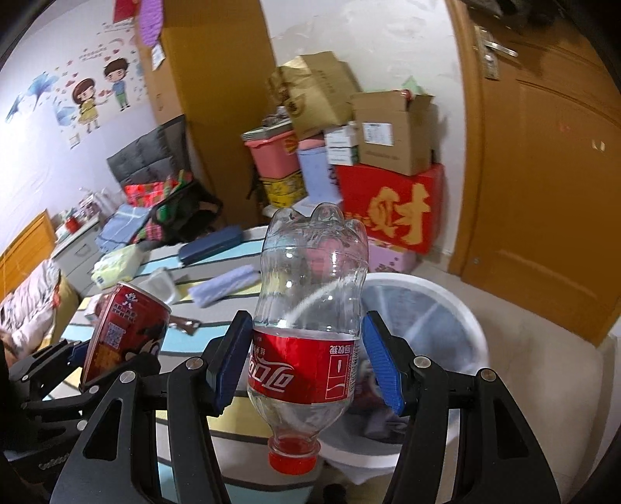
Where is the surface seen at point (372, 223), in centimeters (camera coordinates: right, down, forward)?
(26.7, -13.5, 91.3)

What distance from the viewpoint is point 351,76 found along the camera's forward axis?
0.725 meters

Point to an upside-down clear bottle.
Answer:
(311, 326)

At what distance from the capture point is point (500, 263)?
2.192ft

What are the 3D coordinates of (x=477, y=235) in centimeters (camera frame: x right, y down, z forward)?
(63.1, -8.0, 70.5)

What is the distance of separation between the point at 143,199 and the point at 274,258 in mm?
1043

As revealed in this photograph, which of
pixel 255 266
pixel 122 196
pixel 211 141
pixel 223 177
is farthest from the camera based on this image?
pixel 122 196

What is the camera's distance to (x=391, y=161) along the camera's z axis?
67.7 cm

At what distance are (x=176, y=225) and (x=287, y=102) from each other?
2.022 ft

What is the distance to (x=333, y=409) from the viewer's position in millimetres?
93

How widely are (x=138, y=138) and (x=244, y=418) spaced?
3.355 ft

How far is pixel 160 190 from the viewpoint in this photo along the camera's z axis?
83.7 cm

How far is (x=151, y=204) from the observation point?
0.836 meters

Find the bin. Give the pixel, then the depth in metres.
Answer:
(462, 314), 0.224 metres

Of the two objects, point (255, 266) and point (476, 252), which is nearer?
point (255, 266)

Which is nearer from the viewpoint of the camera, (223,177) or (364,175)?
(364,175)

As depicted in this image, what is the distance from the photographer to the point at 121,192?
1.172 metres

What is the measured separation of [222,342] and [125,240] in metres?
0.880

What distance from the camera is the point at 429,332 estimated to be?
283 mm
